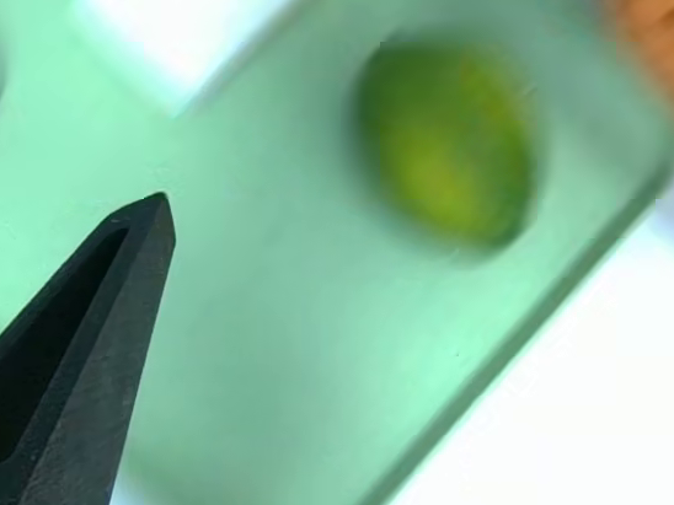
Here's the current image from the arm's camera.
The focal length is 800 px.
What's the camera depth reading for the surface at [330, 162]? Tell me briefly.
About 32.8 cm from the camera.

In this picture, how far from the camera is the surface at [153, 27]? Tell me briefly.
Approximately 29.9 cm.

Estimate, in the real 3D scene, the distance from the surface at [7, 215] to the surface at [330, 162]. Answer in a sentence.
I get 13.0 cm.

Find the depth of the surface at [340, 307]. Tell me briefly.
Close to 32.8 cm.

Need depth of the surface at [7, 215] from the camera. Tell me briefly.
32.7 cm from the camera.

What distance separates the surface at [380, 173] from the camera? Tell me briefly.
Looks like 29.0 cm.

